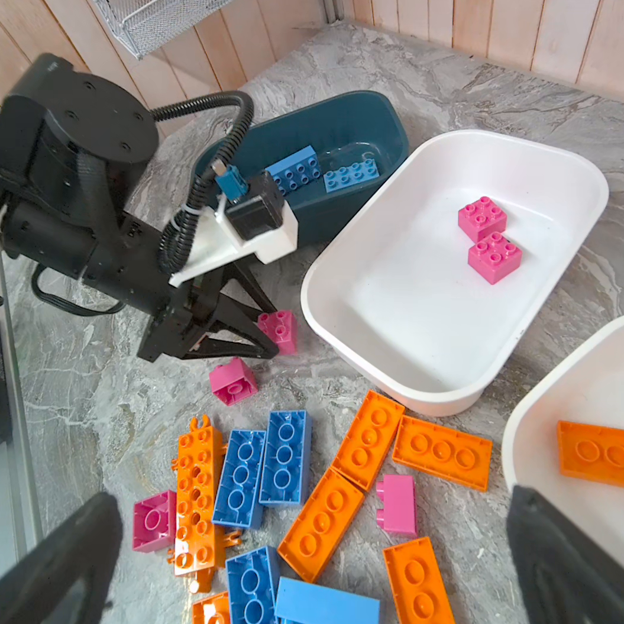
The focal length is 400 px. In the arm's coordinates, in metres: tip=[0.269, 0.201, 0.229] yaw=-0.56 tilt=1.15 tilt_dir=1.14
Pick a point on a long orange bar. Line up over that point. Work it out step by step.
Long orange bar: at (197, 492)
Where the gripper would land: (394, 576)
Gap right in the image ~ -0.147 m
Gap up in the image ~ 0.055 m
Image right, in the arm's axes = (cos(yaw), sin(yaw)) = (cos(-0.56), sin(-0.56)) = (0.847, -0.531)
Image up, in the arm's axes = (-sin(yaw), cos(yaw)) = (0.531, 0.847)
Move = gap right * image right + gap up * image up = -0.147 * (0.847, -0.531) + 0.055 * (0.531, 0.847) = (-0.095, 0.125) m
Goal = tip + move = (0.269, 0.201) + (-0.095, 0.125) = (0.174, 0.326) m
Distance to move = sqrt((-0.095)**2 + 0.125**2) = 0.157 m
Lined up before moving (within 0.02 m)? 0.157 >= 0.02, so no
